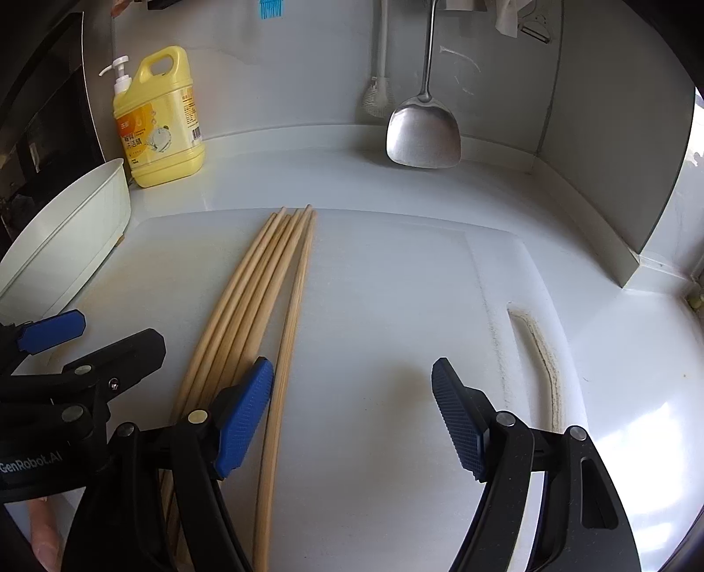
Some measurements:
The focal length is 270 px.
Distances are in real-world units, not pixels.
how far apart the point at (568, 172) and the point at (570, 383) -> Approximately 334 mm.
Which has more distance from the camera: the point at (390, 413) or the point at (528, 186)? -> The point at (528, 186).
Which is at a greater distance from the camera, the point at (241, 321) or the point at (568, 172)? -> The point at (568, 172).
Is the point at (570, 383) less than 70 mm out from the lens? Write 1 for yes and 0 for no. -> 0
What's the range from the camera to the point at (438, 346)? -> Approximately 136 mm.
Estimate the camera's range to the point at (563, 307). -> Approximately 167 mm.
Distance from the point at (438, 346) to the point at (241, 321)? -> Approximately 105 mm.
